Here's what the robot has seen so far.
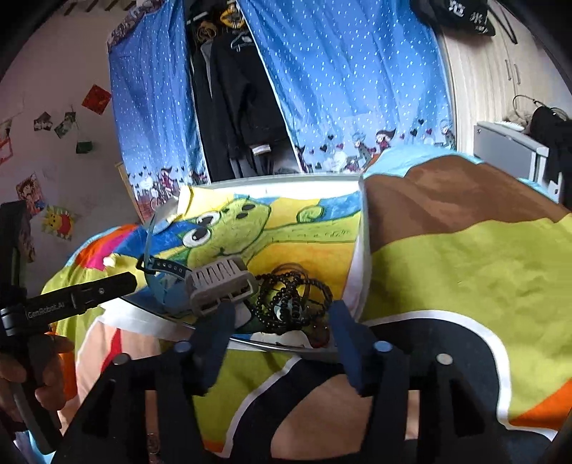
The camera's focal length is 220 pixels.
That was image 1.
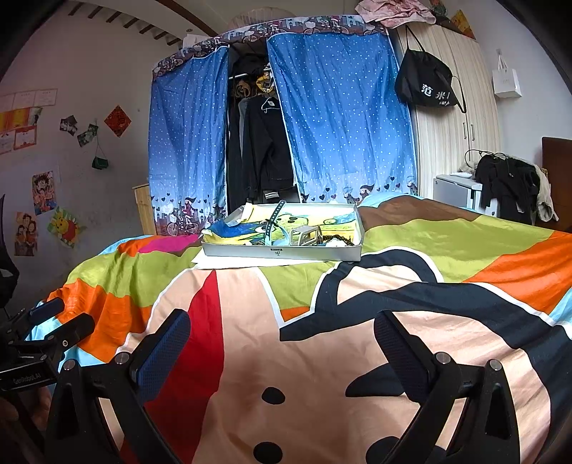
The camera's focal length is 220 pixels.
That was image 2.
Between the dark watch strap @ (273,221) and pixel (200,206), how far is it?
84.7cm.

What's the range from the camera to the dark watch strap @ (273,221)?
60.3cm.

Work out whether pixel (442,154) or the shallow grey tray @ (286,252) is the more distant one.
Pixel (442,154).

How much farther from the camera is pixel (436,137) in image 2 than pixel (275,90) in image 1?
21.4cm.

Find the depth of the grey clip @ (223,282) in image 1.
17.3cm.

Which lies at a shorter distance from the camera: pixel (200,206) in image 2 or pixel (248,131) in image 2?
Pixel (248,131) in image 2.

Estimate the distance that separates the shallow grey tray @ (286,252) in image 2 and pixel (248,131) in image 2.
93.9cm.

